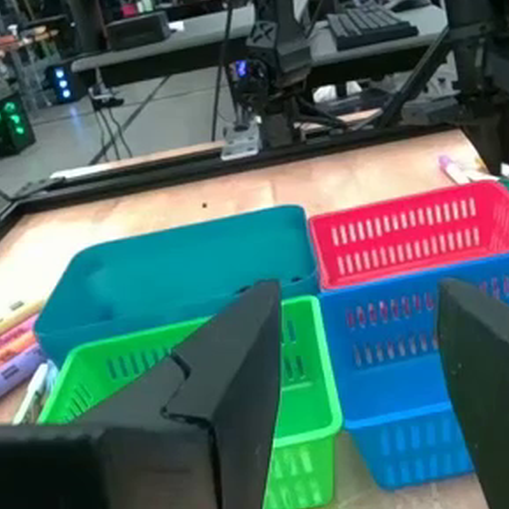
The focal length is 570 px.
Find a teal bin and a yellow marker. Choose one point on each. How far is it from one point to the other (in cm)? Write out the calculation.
Teal bin: at (152, 280), depth ≈ 46.3 cm
Yellow marker: at (0, 323), depth ≈ 46.5 cm
Gap in the image plane ≈ 13.0 cm
Depth gap = 46.5 - 46.3 = 0.2 cm
Total distance = √(gap in the image plane² + depth gap²) = √(13.0² + 0.2²) = 13.0 cm
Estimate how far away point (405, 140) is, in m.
0.74
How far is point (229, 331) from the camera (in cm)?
8.2
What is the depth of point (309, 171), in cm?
70.6
